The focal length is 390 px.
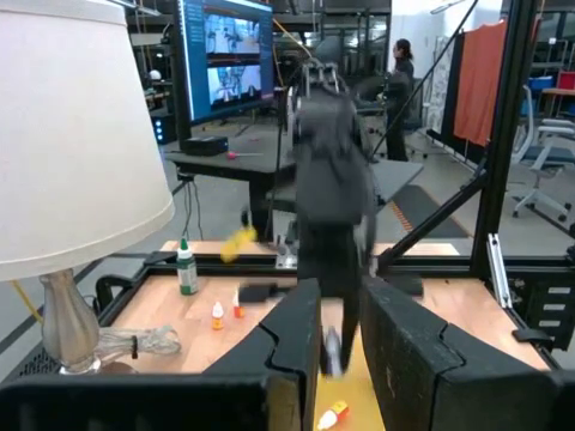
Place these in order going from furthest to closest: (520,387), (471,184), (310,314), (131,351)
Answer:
(471,184) → (131,351) → (310,314) → (520,387)

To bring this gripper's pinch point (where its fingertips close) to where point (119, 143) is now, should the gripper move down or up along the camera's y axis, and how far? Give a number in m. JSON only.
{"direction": "up", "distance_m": 0.083}

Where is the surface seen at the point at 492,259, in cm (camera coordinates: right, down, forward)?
(40.6, 8.6, 74.9)

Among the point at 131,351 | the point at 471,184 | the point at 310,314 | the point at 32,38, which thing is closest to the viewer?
the point at 310,314

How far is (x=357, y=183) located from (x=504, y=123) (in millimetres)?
514

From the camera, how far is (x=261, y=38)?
5.119ft

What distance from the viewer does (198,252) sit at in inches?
37.24

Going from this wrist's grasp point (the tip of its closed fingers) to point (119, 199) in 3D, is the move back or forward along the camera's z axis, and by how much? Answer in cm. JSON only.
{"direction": "forward", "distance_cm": 23.5}

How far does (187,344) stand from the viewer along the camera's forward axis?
2.103ft

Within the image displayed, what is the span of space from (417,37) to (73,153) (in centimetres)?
516.9

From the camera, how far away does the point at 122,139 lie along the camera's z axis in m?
0.344

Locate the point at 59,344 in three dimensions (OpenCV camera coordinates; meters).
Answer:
(-0.251, 0.142, 0.431)

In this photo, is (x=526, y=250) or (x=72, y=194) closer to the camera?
(x=72, y=194)

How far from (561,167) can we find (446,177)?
3.592ft

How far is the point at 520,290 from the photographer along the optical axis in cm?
80.3

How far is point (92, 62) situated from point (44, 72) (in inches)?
1.51

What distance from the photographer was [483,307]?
72.0 cm

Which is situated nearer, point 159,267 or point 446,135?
point 159,267

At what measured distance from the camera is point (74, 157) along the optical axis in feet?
1.028

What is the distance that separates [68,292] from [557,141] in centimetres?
409.2

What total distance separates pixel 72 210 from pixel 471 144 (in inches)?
187.60

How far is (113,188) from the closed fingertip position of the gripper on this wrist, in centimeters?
28.5

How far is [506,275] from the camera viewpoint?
727 mm

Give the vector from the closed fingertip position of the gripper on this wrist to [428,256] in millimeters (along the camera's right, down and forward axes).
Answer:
(310, 75, 771)

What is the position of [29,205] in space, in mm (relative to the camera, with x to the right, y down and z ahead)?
(-196, -8, 299)

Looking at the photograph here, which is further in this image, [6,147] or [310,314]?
[6,147]

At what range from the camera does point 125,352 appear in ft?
1.845
